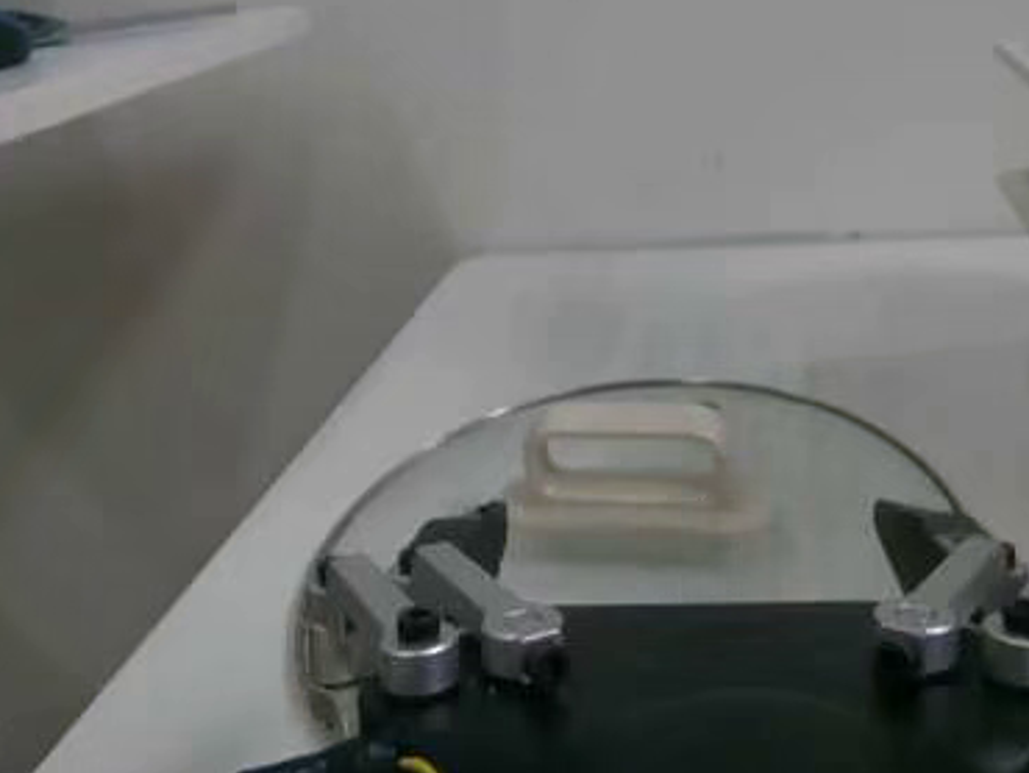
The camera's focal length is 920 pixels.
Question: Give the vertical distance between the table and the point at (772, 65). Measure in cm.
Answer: 13.5

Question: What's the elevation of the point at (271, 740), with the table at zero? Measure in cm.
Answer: 0.0

